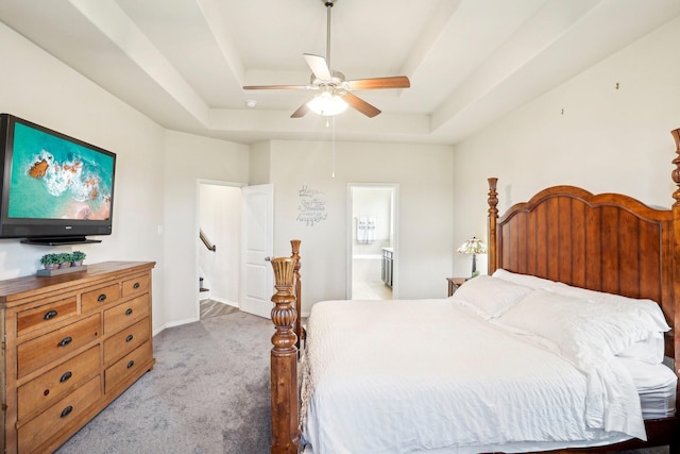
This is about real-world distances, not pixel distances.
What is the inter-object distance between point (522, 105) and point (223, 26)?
116 inches

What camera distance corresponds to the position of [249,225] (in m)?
4.70

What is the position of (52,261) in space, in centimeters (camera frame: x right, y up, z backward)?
(-198, -23, -213)

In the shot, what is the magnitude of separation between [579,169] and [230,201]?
4766mm

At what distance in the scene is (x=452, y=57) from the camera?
2.77m

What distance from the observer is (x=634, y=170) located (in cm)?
210

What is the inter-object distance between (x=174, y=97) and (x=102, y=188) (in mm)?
1091

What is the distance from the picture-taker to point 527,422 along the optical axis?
143cm

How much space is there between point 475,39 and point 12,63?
3.29 metres

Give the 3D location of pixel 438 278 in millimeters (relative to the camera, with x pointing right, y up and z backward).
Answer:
(1512, -785, -4770)

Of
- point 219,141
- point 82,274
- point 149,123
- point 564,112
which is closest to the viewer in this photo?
point 82,274

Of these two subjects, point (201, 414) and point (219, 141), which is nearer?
point (201, 414)

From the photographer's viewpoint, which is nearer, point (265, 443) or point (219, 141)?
point (265, 443)

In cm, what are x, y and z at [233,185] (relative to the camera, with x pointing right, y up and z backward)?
(-162, 63, -471)

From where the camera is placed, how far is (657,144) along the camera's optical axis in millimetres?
1970

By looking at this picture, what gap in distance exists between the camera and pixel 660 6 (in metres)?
1.77

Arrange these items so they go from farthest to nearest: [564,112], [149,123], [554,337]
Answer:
1. [149,123]
2. [564,112]
3. [554,337]

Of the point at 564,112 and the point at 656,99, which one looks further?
the point at 564,112

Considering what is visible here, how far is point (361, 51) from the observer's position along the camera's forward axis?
309 cm

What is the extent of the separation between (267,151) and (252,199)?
75cm

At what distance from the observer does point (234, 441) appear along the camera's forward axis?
1.95 m

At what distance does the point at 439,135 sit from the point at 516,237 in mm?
1917

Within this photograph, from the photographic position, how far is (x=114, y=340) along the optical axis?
2.36 meters
